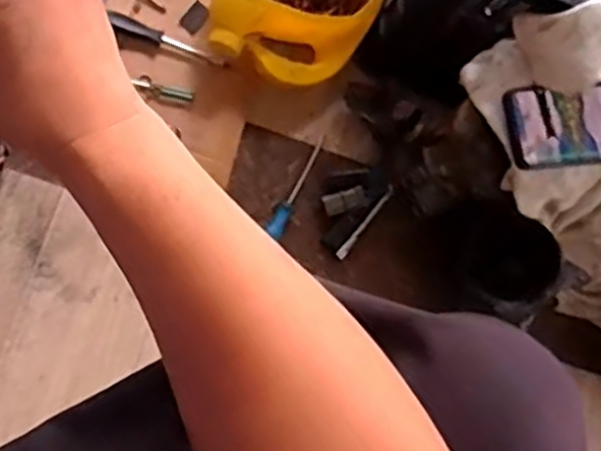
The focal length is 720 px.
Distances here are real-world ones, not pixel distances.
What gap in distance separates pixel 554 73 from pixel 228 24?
33.5 cm

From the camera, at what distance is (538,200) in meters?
0.759

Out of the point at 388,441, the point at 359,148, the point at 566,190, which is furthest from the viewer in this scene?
the point at 359,148

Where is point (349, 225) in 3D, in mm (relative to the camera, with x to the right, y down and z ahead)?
(53, -3, 877)

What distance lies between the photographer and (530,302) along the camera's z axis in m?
0.806

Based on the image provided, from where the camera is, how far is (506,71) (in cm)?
74.6

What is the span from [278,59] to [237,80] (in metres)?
0.066

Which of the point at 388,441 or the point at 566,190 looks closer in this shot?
the point at 388,441

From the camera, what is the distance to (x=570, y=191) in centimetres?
76.1

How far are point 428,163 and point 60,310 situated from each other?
1.484ft

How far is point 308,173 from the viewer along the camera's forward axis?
2.916ft

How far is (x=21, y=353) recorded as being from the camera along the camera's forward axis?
76.5 centimetres

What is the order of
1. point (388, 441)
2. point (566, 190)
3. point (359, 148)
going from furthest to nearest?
point (359, 148)
point (566, 190)
point (388, 441)

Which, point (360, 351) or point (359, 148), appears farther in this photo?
point (359, 148)

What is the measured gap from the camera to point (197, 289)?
267 mm

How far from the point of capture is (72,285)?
788mm

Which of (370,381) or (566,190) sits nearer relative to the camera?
(370,381)

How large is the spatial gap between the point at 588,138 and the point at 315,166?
30.1cm

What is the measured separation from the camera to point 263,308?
0.877ft

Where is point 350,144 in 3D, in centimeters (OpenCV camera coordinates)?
(5.8, -10.3, 91.1)

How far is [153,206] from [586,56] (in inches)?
21.64

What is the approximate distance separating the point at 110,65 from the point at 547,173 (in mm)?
549

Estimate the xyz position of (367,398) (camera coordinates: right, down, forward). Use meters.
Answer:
(0.022, 0.060, 0.272)
